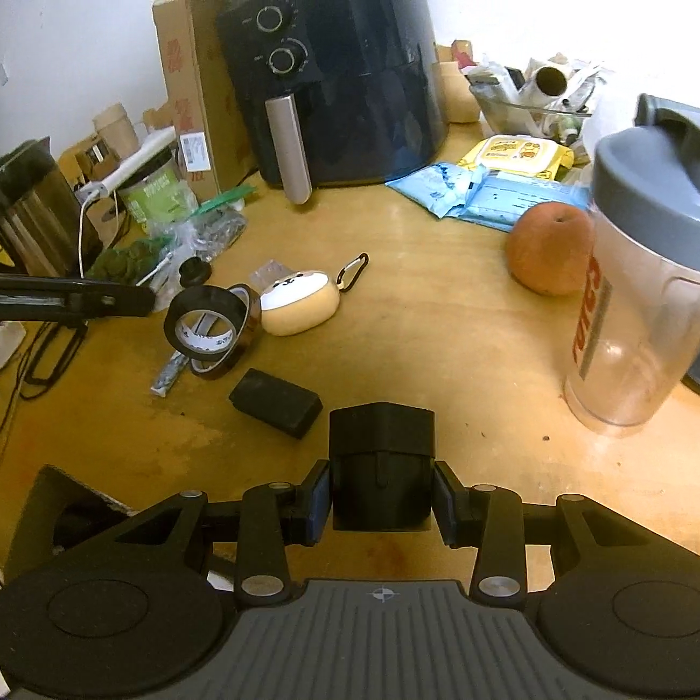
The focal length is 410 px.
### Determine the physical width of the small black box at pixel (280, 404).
34 millimetres.

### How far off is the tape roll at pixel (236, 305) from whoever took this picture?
303 millimetres.

